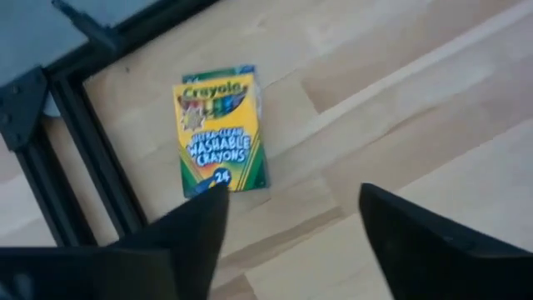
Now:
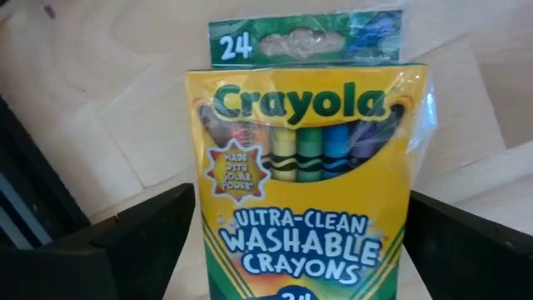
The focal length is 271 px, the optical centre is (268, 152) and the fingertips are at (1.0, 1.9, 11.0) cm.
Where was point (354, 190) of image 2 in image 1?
[236, 117]
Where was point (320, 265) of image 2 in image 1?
[228, 153]
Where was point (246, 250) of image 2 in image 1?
[198, 154]
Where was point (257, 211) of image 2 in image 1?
[201, 134]
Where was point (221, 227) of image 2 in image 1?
[187, 144]
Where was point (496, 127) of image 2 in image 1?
[313, 106]
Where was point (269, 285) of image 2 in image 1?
[209, 170]
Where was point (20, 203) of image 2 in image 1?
[95, 147]
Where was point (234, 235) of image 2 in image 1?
[192, 147]
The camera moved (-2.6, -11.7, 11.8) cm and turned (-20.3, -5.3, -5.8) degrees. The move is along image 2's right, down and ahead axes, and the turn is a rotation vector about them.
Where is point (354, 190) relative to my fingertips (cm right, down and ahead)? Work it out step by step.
Same point in image 1: (236, 117)
Lens distortion: small
With the camera's turn undone = (236, 117) rotated by (20.3, 5.3, 5.8) degrees = (269, 8)
Parallax in y = 8 - 190 = -182 px
Pixels from centre = 8 - 152 = -144 px
Depth = (focal length * move down - pixels from centre * move ahead) / parallax = (271 * (-11.7) - (-144) * 11.8) / (-182) = (-3170.7 - (-1699.2)) / (-182) = -1471.5 / (-182) = 8.1 cm
Right of the camera = (x - centre x) * depth / focal length = (354 - 268) * 8.1 / 271 = 2.6 cm
Down from the camera = (y - centre y) * depth / focal length = (190 - 152) * 8.1 / 271 = 1.1 cm
Offset = (right, down, depth) - fingertips = (2.6, 1.1, 8.1) - (1.0, 1.9, 11.0) = (1.6, -0.8, -2.9) cm
Between the fingers? maybe
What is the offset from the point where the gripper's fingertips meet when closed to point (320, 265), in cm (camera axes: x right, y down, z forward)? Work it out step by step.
Same point in image 1: (228, 153)
Lens distortion: small
With the camera's turn undone = (228, 153) rotated by (20.3, 5.3, 5.8) degrees = (257, 50)
Parallax in y = 50 - 265 = -215 px
Pixels from centre = 50 - 152 = -102 px
Depth = (focal length * move down - pixels from centre * move ahead) / parallax = (271 * (-11.7) - (-102) * 11.8) / (-215) = (-3170.7 - (-1203.6)) / (-215) = -1967.1 / (-215) = 9.1 cm
Right of the camera = (x - centre x) * depth / focal length = (320 - 268) * 9.1 / 271 = 1.7 cm
Down from the camera = (y - centre y) * depth / focal length = (265 - 152) * 9.1 / 271 = 3.8 cm
Offset = (right, down, depth) - fingertips = (1.7, 3.8, 9.1) - (1.0, 1.9, 11.0) = (0.7, 1.9, -1.9) cm
Between the fingers? maybe
